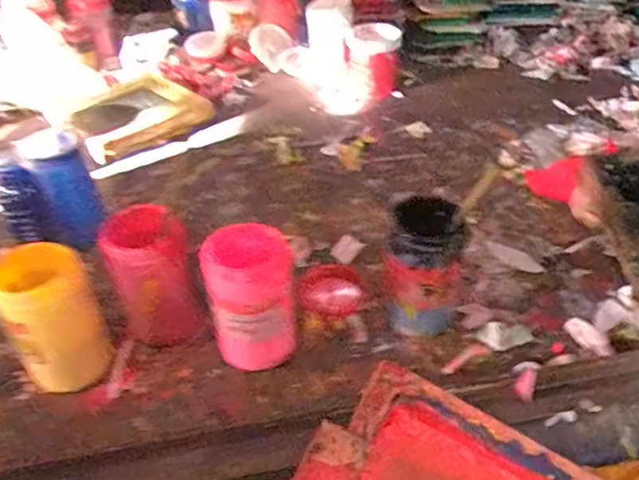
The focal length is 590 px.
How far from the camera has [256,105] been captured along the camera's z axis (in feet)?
4.24

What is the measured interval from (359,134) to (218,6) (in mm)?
511

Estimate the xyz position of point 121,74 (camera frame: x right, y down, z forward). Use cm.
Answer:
(-45.3, -37.8, 135.4)

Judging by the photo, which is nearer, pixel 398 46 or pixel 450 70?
pixel 398 46

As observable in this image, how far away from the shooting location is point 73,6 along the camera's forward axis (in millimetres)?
1298

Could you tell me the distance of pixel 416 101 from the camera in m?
1.31

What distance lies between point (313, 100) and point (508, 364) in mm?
746

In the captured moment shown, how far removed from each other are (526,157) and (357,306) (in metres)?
0.48

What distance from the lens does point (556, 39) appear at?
1.41 m

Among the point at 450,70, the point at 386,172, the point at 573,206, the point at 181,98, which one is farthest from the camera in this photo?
the point at 450,70

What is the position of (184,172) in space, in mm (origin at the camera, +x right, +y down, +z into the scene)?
(-241, -120, 1051)

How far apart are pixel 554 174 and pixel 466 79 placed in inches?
18.48

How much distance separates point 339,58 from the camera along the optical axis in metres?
1.29

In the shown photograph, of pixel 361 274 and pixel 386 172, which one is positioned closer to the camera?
pixel 361 274

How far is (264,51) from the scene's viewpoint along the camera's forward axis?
4.638ft

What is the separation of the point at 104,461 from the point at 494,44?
121.8cm

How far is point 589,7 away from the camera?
1466mm

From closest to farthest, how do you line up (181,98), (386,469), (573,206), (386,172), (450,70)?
(386,469) < (573,206) < (386,172) < (181,98) < (450,70)

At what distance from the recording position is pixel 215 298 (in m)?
0.64

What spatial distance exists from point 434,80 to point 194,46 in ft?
1.93

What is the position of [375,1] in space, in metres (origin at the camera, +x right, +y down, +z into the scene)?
(0.123, -0.526, 1.293)

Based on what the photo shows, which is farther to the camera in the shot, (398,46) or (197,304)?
(398,46)

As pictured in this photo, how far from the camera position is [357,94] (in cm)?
131.0
